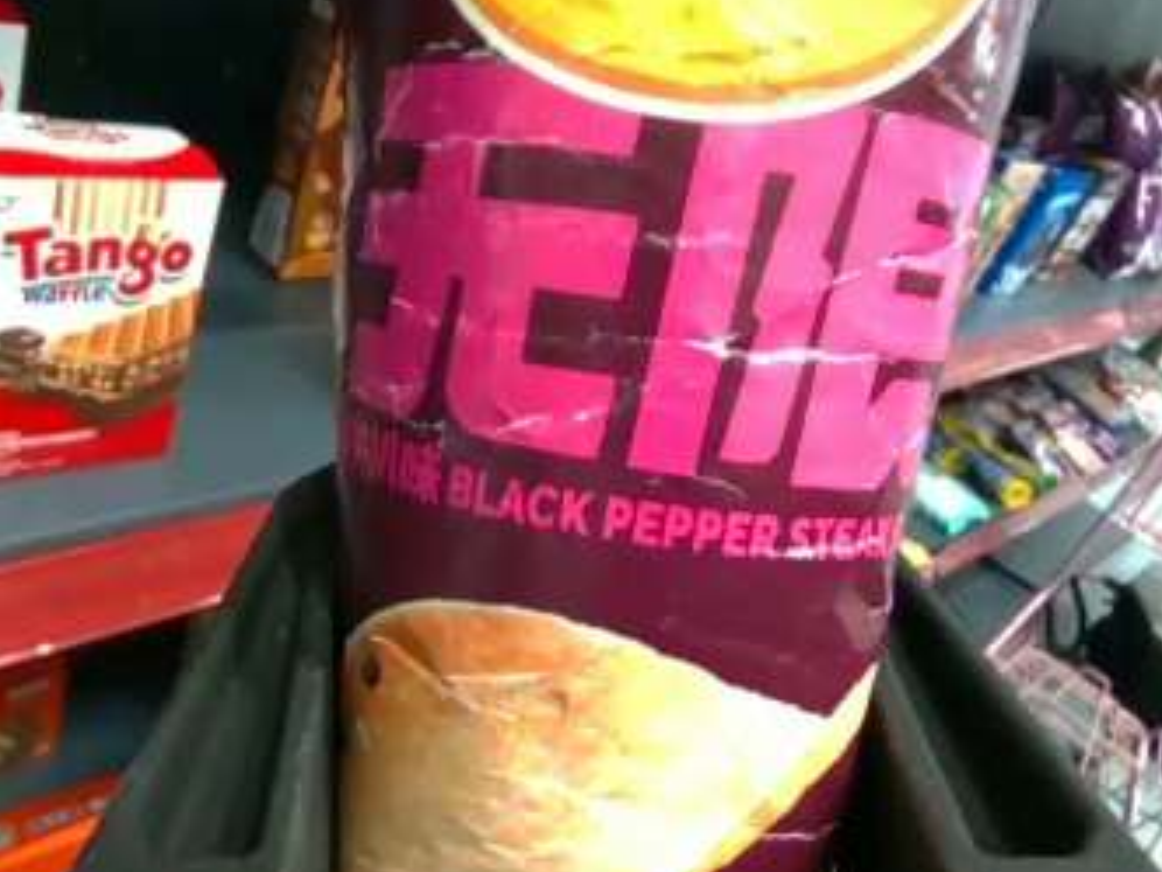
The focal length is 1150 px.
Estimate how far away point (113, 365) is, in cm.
47.1
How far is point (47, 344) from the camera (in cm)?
44.4
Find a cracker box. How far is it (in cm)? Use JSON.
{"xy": [71, 201], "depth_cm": 41.2}
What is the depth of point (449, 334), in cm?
8.2
